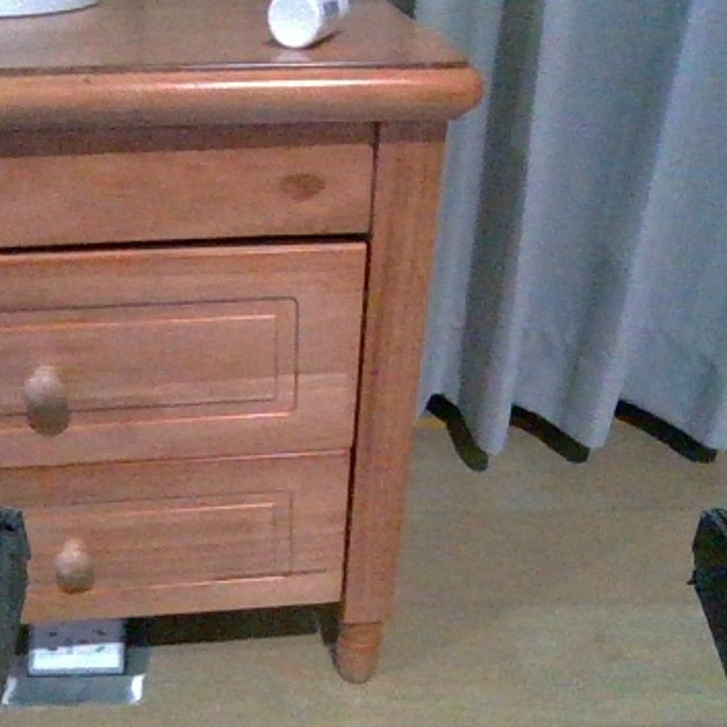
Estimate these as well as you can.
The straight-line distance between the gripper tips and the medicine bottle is 15 inches.
